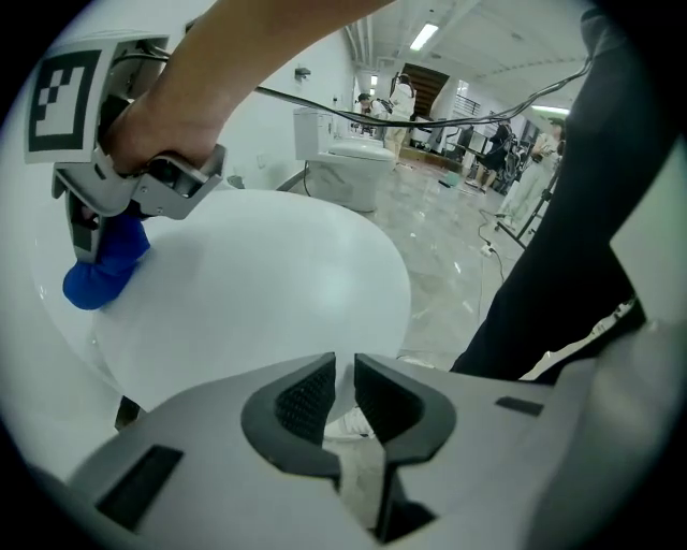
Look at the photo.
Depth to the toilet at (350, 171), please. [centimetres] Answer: 96.3
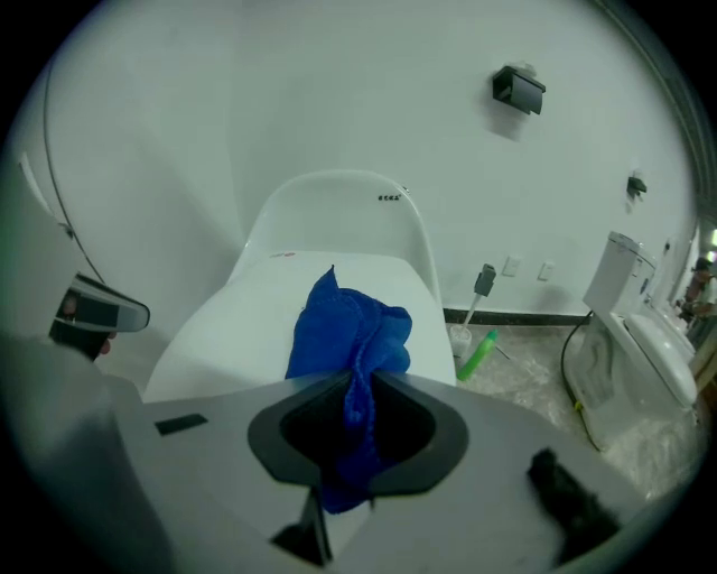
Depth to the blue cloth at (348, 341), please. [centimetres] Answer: 11.4
